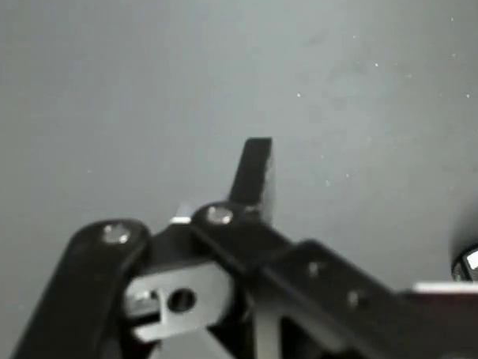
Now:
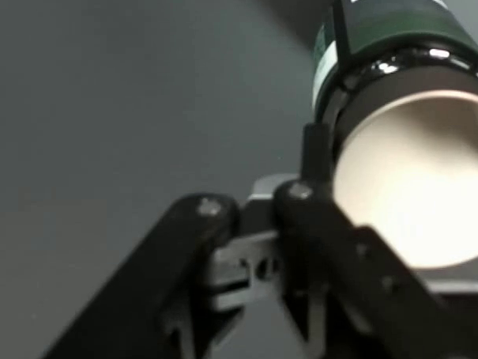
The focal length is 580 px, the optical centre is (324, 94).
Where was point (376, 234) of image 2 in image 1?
on the gripper
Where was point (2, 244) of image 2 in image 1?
out of view
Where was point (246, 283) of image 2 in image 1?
on the gripper
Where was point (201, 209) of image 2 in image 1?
on the gripper
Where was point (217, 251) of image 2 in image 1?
on the gripper
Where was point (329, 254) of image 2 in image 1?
on the gripper
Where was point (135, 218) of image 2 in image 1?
out of view
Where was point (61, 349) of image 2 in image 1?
on the gripper
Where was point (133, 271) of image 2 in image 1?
on the gripper
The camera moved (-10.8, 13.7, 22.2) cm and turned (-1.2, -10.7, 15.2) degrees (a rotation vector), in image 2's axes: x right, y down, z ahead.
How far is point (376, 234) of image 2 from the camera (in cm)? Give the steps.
In image 1: it moves with the camera, so can't triangulate
Estimated depth ~ 10.2 cm
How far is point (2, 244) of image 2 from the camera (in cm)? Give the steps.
In image 1: out of view, so can't triangulate
Estimated depth ~ 33.0 cm
